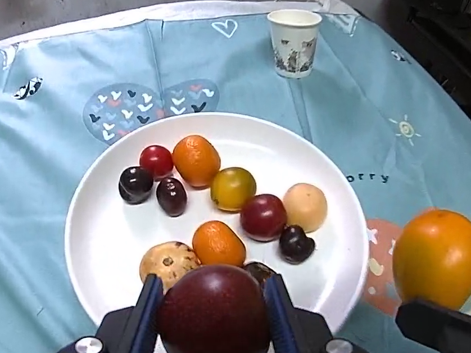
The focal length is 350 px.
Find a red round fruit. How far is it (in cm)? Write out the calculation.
Location: (263, 216)
Edge pixels: (240, 217), (286, 217)
Span in the image = 286 − 240 = 46 px
Physical span ≈ 3.8 cm
Depth = focal length × physical span / span in the image = 350 × 3.8 / 46 = 28.9 cm
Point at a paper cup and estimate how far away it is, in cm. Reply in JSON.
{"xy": [295, 28], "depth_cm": 38.7}
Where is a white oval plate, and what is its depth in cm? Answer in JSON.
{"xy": [107, 231], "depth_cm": 29.1}
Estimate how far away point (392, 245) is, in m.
0.30
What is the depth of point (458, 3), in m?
0.83
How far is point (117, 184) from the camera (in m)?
0.31
